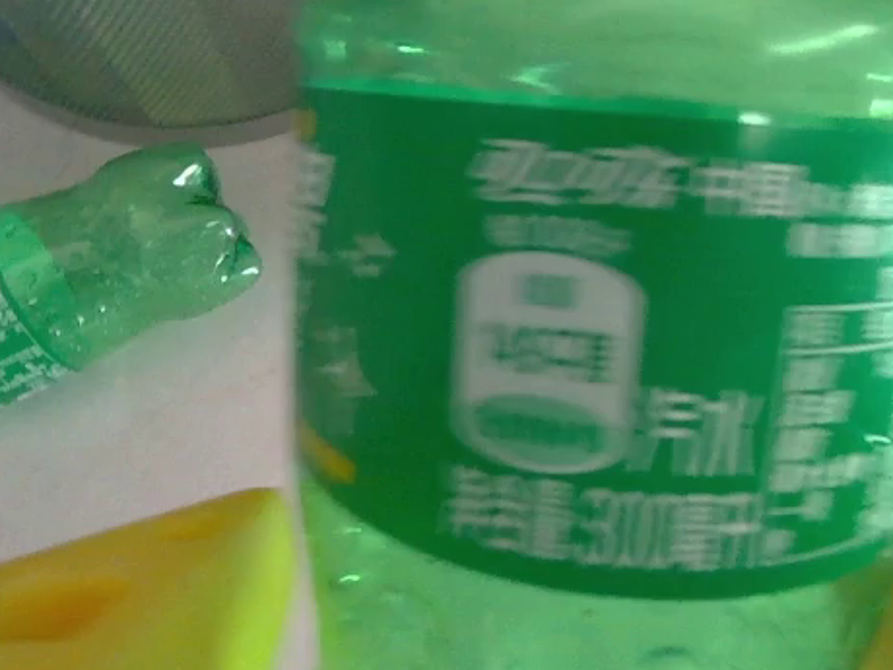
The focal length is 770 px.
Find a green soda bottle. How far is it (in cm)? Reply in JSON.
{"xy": [41, 286], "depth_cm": 23.6}
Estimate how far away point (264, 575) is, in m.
0.087
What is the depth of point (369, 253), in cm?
6.6
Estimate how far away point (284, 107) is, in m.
0.329
